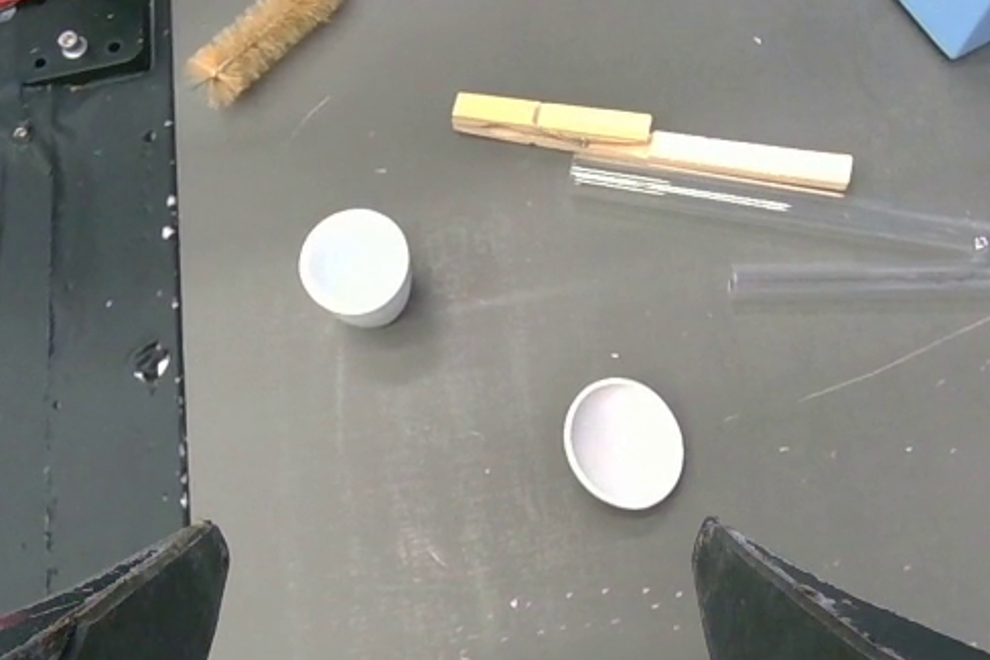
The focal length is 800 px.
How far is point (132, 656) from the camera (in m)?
0.110
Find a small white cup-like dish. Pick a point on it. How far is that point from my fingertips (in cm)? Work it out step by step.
Where the fingertips would meet: pixel (458, 549), depth ~ 14.9 cm
Small white cup-like dish: pixel (354, 260), depth ~ 33.0 cm
Forward = object depth - fingertip depth = 33.0 - 14.9 = 18.1 cm
Right of the fingertips ~ -4.8 cm
Down from the fingertips ~ -9.5 cm
Total distance = sqrt(forward**2 + right**2 + down**2) = sqrt(18.1**2 + (-4.8)**2 + (-9.5)**2) = 21.0 cm
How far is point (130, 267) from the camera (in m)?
0.375
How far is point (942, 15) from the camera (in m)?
0.340
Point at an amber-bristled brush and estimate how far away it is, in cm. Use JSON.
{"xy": [301, 3], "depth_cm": 38.5}
